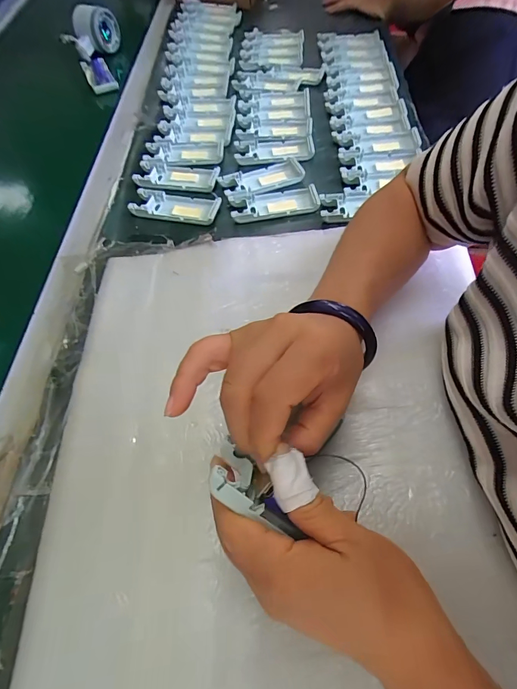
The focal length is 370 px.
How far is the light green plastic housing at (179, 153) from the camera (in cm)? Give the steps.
Edges: (147, 151), (224, 152)
Physical size ≈ 10.3 cm
Size in the image = √((224 − 147)² + (152 − 151)²) = 77 px
Depth = focal length × physical size / size in the image = 370 × 10.3 / 77 = 49.5 cm
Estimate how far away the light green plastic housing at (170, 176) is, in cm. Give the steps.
Edges: (132, 175), (217, 180)
Physical size ≈ 10.8 cm
Size in the image = √((217 − 132)² + (180 − 175)²) = 85 px
Depth = focal length × physical size / size in the image = 370 × 10.8 / 85 = 47.0 cm
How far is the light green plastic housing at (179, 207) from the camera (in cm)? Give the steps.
Edges: (128, 204), (217, 213)
Physical size ≈ 10.7 cm
Size in the image = √((217 − 128)² + (213 − 204)²) = 89 px
Depth = focal length × physical size / size in the image = 370 × 10.7 / 89 = 44.5 cm
